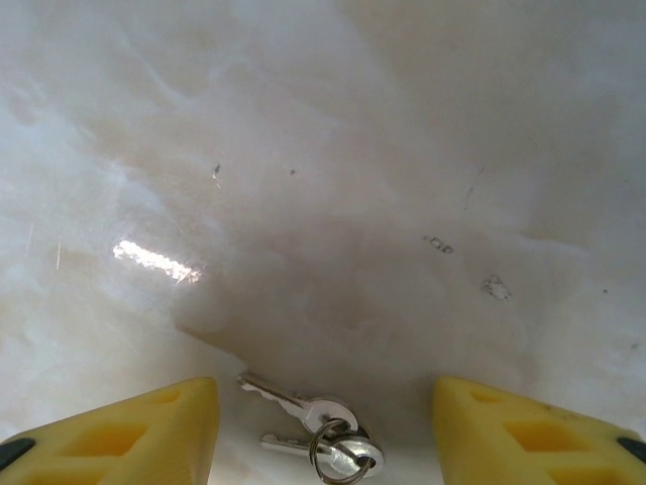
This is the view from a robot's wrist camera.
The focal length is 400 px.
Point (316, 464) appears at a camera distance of 93 millimeters.
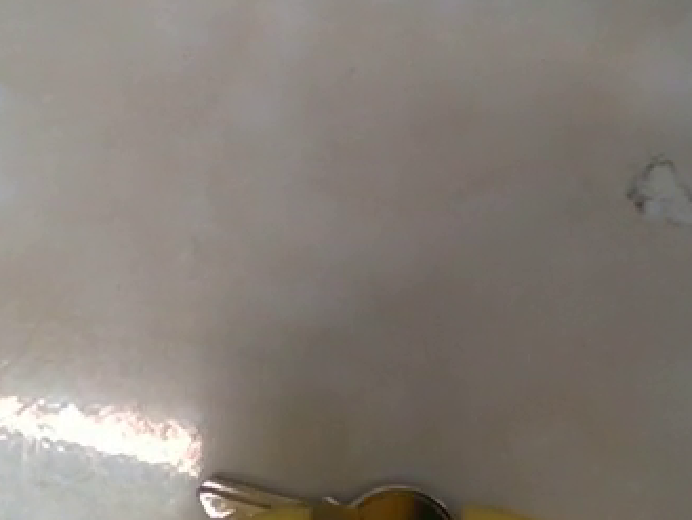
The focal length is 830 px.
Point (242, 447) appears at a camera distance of 96 millimeters.
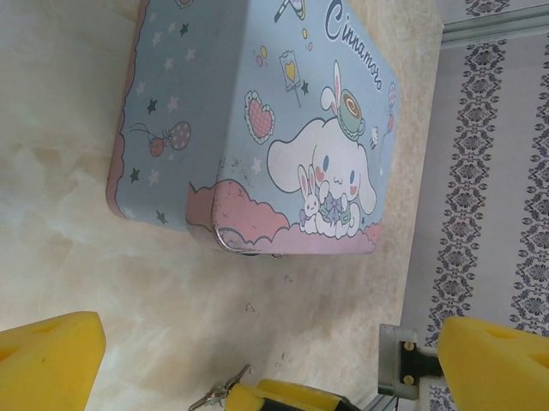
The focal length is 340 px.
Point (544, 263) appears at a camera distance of 592 millimeters.
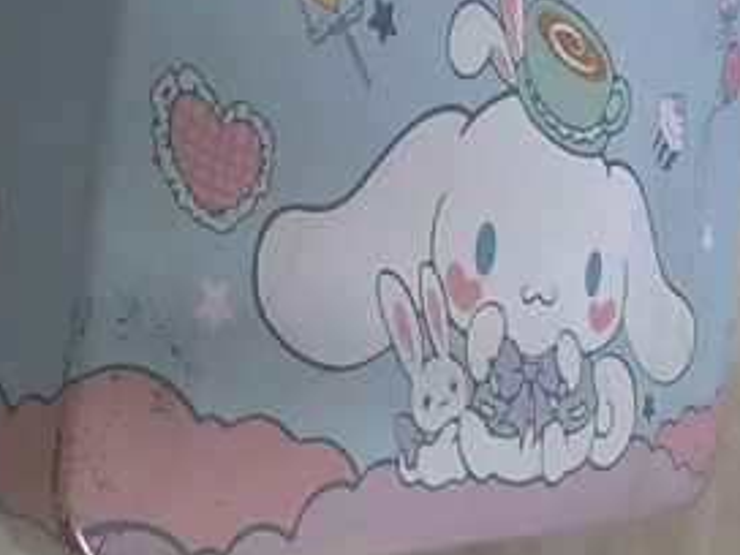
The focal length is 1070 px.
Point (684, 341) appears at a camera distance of 222 millimeters.
